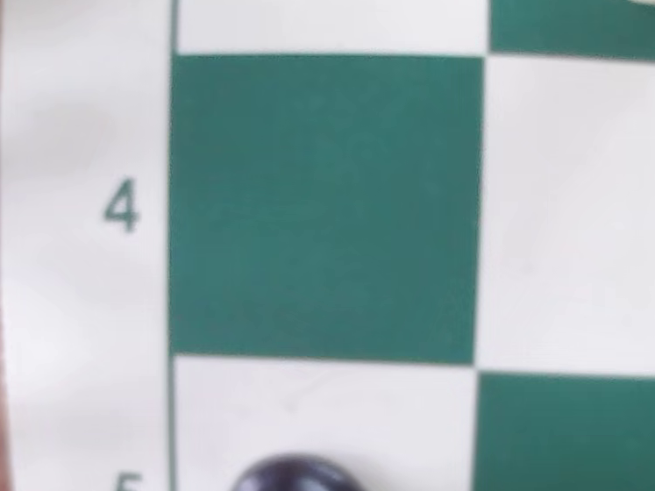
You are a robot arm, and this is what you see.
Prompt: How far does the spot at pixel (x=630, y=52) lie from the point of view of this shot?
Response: Roughly 4.7 inches

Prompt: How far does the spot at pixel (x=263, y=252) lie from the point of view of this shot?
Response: Roughly 5.0 inches

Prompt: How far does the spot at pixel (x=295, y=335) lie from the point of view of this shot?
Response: Roughly 5.1 inches

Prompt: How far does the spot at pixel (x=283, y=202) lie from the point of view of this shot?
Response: Roughly 5.0 inches

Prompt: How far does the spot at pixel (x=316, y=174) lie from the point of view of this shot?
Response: Roughly 5.0 inches

